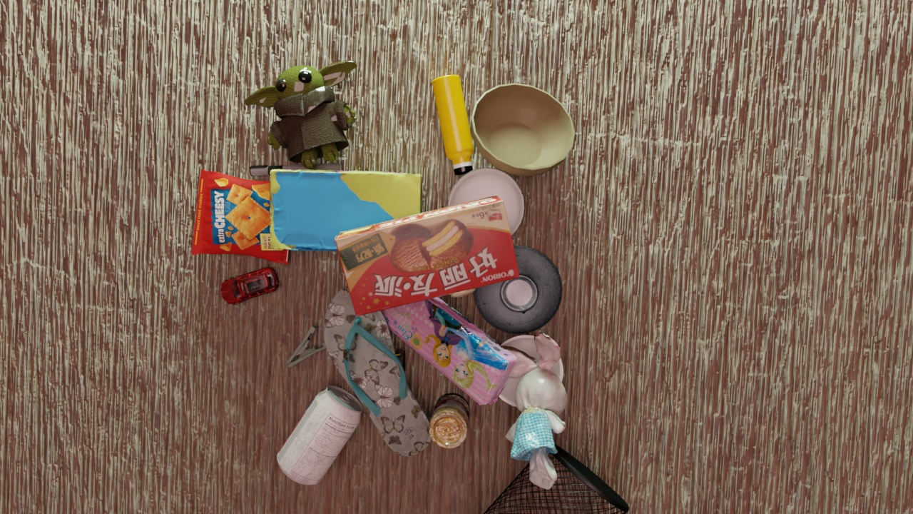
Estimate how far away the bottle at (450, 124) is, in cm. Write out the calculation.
Edges: (445, 75), (465, 174)
True size ≈ 15.1 cm
Size in the image = √((465 − 445)² + (174 − 75)²) = 101 px
Focal length ≈ 650 px
Distance from the camera = focal length × true size / size in the image = 650 × 15.1 / 101 = 97.2 cm
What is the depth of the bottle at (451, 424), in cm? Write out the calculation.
Edges: (448, 392), (448, 449)
True size ≈ 8.3 cm
Size in the image = 449 − 392 = 57 px
Distance from the camera = focal length × true size / size in the image = 650 × 8.3 / 57 = 94.6 cm
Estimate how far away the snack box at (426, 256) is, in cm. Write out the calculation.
Edges: (344, 274), (512, 236)
True size ≈ 24.0 cm
Size in the image = √((512 − 344)² + (274 − 236)²) = 172 px
Distance from the camera = focal length × true size / size in the image = 650 × 24.0 / 172 = 90.7 cm
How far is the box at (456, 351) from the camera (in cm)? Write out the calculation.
Edges: (385, 309), (498, 398)
True size ≈ 20.9 cm
Size in the image = √((498 − 385)² + (398 − 309)²) = 144 px
Distance from the camera = focal length × true size / size in the image = 650 × 20.9 / 144 = 94.3 cm
